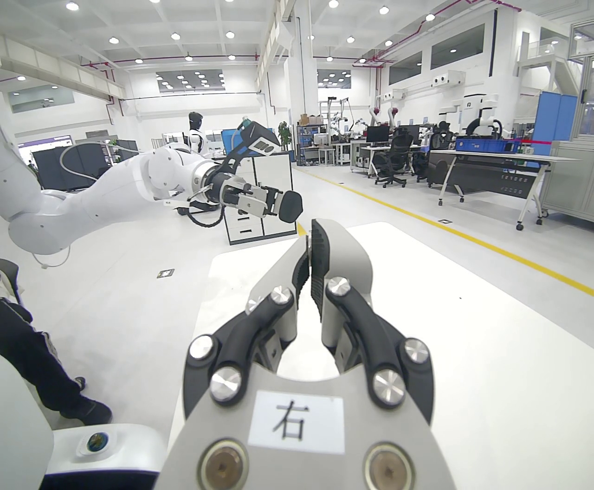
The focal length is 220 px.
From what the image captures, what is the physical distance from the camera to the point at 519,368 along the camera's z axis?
0.938ft

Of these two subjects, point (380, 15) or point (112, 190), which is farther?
point (380, 15)

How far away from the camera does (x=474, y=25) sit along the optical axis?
431.7 cm

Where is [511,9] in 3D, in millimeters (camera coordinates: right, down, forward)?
(3851, -4290, 3650)

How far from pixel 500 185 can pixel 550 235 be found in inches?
30.97

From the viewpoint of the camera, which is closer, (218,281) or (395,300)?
(395,300)

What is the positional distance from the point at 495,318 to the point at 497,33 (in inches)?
256.94

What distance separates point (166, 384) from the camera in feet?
3.641

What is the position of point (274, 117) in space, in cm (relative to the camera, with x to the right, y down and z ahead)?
(-88.1, -347.9, 638.4)

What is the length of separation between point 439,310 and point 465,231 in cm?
244.3

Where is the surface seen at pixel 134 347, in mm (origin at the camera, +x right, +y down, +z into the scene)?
(-1072, 696, 1314)

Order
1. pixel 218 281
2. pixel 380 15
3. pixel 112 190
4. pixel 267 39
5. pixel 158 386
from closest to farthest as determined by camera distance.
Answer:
1. pixel 112 190
2. pixel 218 281
3. pixel 158 386
4. pixel 380 15
5. pixel 267 39

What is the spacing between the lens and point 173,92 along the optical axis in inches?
234.34

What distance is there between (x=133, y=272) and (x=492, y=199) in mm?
4613

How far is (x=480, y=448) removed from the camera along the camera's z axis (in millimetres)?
215

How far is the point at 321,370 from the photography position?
32.1cm

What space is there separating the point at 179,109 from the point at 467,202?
282.74 inches

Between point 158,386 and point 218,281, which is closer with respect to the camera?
point 218,281

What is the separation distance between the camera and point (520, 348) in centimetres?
31.3

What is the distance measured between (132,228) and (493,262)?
442.2cm

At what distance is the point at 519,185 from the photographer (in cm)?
239.7

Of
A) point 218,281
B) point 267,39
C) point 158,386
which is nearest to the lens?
point 218,281

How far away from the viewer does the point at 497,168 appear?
8.591 ft
